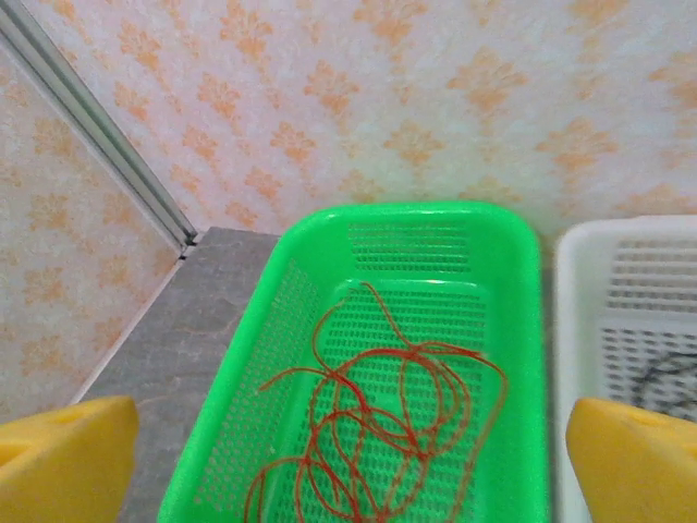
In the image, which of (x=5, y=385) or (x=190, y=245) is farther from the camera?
(x=190, y=245)

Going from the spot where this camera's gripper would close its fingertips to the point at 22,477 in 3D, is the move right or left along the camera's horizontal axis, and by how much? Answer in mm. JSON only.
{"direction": "left", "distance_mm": 49}

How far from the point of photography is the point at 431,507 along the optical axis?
1.141 feet

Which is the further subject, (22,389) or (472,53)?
(22,389)

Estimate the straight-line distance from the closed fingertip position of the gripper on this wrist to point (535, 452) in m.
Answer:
0.226

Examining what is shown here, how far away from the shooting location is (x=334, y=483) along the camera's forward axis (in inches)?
14.73

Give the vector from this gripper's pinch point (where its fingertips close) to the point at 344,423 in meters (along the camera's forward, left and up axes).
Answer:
(0.319, 0.008, -0.125)

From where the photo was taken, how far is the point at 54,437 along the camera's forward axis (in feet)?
0.234

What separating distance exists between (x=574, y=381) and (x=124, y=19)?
0.523m

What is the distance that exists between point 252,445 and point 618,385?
0.329m

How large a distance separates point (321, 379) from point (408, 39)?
33.3 cm

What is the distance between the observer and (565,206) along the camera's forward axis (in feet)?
1.320

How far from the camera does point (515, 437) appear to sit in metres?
0.295

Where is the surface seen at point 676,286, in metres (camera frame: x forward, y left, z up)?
(0.373, -0.286, -0.025)

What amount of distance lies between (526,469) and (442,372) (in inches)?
6.12

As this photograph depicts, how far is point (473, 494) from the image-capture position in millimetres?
344

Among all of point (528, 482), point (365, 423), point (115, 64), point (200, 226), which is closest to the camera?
point (528, 482)

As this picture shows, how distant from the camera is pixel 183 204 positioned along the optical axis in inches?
26.38

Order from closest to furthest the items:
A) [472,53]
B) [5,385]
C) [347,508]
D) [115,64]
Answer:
[472,53], [347,508], [115,64], [5,385]

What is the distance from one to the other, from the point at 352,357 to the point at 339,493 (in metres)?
0.131

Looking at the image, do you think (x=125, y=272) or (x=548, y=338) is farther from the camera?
(x=125, y=272)

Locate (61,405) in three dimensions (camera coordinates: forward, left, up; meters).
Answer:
(0.587, 0.406, -0.206)

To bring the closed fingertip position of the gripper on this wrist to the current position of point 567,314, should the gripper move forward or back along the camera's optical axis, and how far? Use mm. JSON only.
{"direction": "forward", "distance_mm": 227}

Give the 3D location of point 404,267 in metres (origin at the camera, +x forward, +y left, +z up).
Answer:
(0.502, -0.061, -0.011)

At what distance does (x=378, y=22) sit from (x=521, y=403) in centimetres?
30.7

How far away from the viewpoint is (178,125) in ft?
1.733

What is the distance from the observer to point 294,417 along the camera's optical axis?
432 millimetres
